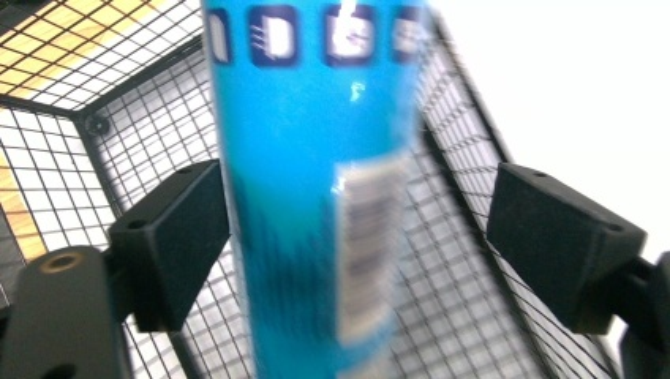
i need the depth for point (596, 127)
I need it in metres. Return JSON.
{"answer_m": 0.190}

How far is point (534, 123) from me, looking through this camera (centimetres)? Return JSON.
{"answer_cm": 19.2}

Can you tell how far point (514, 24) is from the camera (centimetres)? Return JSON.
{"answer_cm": 19.1}

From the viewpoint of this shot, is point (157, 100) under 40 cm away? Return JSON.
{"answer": true}

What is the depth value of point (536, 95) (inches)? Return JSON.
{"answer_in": 7.5}

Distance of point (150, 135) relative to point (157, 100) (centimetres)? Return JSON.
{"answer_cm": 2.5}

